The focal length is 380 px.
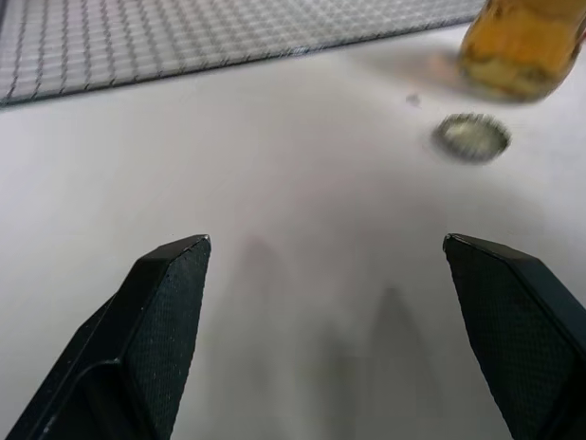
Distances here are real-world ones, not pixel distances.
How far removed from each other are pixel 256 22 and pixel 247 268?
0.613 ft

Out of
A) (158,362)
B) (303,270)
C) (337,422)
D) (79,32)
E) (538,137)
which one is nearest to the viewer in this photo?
(158,362)

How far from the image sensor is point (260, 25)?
0.771 feet

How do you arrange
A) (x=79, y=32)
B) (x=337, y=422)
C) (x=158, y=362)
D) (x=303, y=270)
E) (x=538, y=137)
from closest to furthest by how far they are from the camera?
1. (x=158, y=362)
2. (x=337, y=422)
3. (x=303, y=270)
4. (x=538, y=137)
5. (x=79, y=32)

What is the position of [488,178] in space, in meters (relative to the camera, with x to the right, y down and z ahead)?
(0.077, -0.016, 0.146)

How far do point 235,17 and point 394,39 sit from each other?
10.3 cm

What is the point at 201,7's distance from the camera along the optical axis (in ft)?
0.827

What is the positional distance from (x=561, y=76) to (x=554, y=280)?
0.167 metres

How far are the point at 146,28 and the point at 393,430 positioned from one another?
0.247 meters

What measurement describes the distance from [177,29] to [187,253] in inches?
7.66

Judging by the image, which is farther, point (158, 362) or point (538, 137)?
point (538, 137)

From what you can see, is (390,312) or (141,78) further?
(141,78)

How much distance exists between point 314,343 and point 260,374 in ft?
0.054

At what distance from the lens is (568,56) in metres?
0.179

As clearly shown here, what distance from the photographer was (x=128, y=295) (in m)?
0.067

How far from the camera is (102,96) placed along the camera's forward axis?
0.181m

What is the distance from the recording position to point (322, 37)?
22.5 centimetres

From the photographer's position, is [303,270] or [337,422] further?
[303,270]

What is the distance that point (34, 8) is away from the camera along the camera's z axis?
0.245m

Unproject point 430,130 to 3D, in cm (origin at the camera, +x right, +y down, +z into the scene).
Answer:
(6.2, -4.0, 16.6)

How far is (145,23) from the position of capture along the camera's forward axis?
235mm

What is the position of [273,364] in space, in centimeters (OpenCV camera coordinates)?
(-0.5, 3.8, 9.8)

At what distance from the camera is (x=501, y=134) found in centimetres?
16.7
